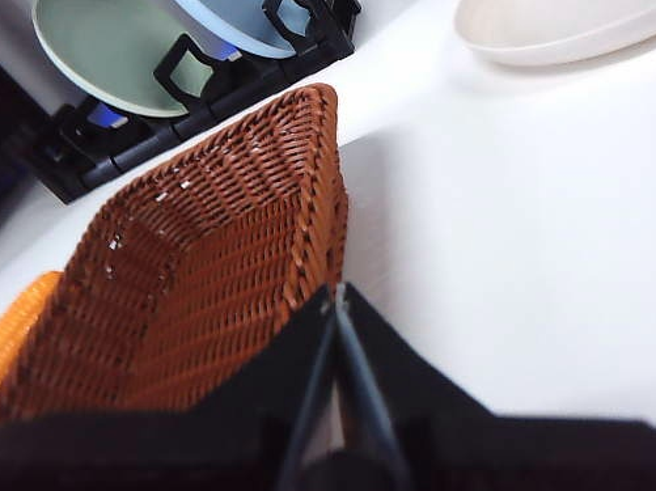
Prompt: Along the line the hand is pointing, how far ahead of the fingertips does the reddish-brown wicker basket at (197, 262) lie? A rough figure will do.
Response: 10 inches

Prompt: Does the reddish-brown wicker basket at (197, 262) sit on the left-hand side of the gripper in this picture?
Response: yes

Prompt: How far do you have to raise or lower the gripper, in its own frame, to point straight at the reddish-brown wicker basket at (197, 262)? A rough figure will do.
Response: 5 inches down

